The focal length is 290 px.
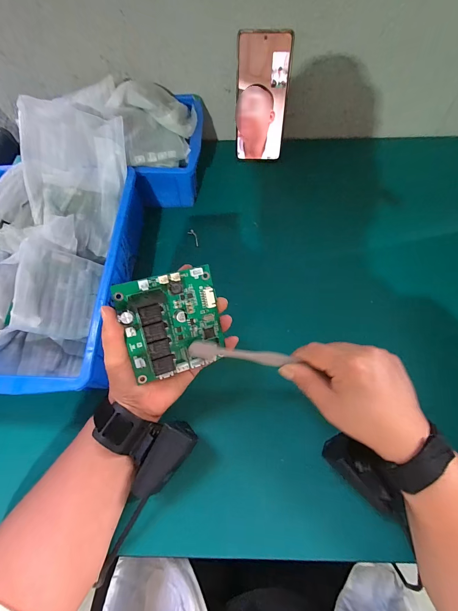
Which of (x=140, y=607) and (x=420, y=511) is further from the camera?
(x=140, y=607)

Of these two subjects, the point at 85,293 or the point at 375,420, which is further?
the point at 85,293

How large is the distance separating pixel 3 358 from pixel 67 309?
94 mm

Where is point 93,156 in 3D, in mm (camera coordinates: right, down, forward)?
(-174, -191, 366)

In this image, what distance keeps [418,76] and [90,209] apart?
51.8 cm

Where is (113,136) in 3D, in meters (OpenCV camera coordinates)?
(-0.148, -0.217, 0.365)

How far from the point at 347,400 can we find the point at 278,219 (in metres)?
0.29

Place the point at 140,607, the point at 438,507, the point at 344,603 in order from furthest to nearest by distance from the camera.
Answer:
the point at 140,607, the point at 344,603, the point at 438,507

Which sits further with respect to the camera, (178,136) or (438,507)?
(178,136)

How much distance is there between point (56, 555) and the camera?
0.23 metres

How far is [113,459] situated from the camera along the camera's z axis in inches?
10.24

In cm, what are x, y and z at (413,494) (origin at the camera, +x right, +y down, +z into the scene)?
(14.6, 14.9, 22.5)

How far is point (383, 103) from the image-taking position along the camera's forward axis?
464 millimetres

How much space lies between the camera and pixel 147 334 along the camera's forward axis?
0.804ft

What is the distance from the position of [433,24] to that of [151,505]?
68.1cm

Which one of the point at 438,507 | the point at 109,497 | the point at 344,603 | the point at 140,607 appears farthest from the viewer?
the point at 140,607

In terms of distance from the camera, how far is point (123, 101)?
0.38 meters

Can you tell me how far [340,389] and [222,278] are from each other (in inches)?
8.54

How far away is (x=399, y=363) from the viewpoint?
0.843 ft

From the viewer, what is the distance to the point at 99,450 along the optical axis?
0.26 meters

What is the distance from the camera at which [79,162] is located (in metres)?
0.36

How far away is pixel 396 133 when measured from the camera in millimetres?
514

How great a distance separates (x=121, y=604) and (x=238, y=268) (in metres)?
0.47
